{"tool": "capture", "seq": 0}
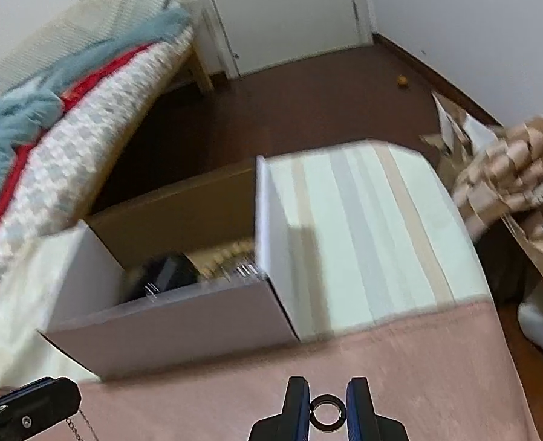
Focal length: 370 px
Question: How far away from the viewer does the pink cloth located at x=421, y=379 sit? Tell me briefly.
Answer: Depth: 18.9 centimetres.

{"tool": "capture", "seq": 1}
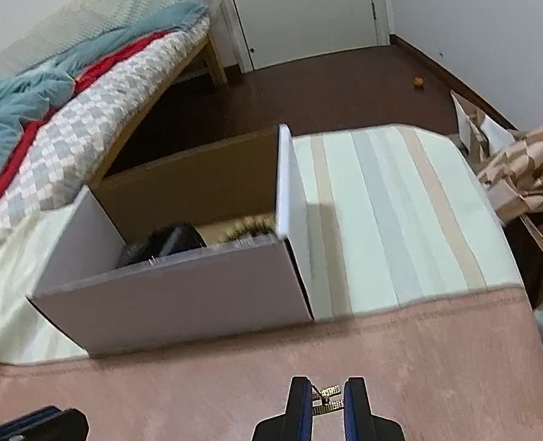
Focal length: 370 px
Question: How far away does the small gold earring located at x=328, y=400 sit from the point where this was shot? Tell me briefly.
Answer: The camera is 11.8 centimetres from the small gold earring located at x=328, y=400.

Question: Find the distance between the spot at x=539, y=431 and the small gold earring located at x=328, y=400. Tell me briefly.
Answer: Around 11.4 centimetres, point to point.

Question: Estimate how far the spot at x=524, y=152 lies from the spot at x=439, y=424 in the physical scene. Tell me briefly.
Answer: It's about 53.0 centimetres.

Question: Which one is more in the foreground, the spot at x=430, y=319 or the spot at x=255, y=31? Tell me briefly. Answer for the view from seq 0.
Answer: Should be the spot at x=430, y=319.

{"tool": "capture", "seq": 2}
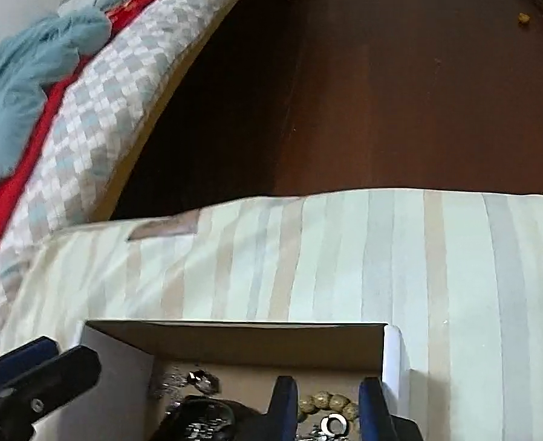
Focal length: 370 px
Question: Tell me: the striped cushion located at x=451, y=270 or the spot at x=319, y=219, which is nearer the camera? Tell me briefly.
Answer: The closer one is the striped cushion located at x=451, y=270.

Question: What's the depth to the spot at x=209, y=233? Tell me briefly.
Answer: Roughly 28.4 centimetres from the viewpoint.

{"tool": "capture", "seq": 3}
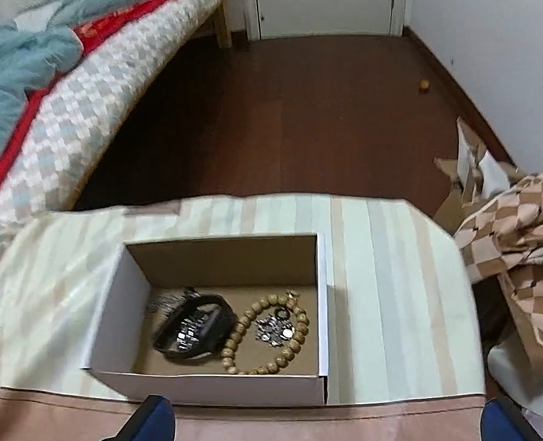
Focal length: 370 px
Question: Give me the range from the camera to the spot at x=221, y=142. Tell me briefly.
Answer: It's 132.4 centimetres away.

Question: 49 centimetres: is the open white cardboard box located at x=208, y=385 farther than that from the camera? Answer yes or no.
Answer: No.

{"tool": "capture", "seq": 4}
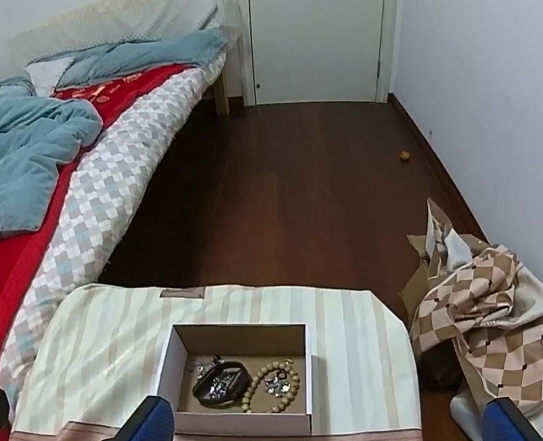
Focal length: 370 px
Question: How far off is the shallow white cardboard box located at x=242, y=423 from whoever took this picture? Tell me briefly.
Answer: That's 36.2 centimetres.

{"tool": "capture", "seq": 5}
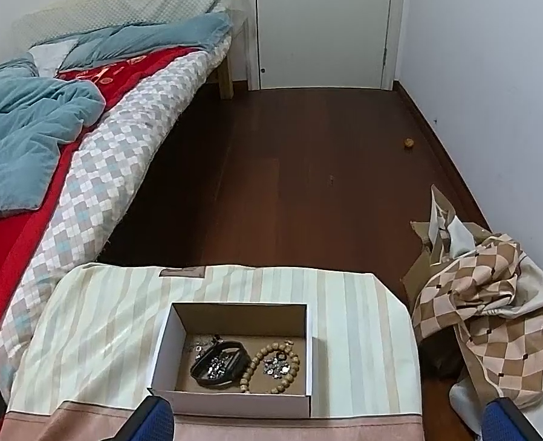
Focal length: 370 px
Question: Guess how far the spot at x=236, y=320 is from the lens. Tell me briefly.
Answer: 45.8 centimetres.

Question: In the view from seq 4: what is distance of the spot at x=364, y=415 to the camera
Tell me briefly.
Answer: Close to 39.3 centimetres.

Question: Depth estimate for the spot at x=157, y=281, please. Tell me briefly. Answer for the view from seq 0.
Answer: Depth: 27.1 centimetres.

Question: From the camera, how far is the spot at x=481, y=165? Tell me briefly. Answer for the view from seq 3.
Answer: Close to 76.5 centimetres.

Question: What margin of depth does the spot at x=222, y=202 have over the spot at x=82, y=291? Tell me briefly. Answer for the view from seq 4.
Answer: Roughly 96.2 centimetres.

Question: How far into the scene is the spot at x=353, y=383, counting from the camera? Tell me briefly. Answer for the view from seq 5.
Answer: The depth is 41.3 centimetres.

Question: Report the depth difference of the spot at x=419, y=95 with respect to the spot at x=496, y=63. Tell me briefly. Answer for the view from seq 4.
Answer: 81.1 centimetres farther.

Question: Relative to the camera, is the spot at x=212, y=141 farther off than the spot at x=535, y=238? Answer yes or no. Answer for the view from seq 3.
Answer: Yes.

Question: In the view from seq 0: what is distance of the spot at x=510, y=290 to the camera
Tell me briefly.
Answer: I'd say 61.1 centimetres.

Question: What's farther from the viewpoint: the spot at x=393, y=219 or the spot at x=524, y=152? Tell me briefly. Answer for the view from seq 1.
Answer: The spot at x=524, y=152, by depth.

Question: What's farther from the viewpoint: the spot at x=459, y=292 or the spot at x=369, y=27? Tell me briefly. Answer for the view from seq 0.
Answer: The spot at x=369, y=27.

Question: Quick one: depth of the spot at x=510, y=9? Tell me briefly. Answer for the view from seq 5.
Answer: It's about 85.1 centimetres away.

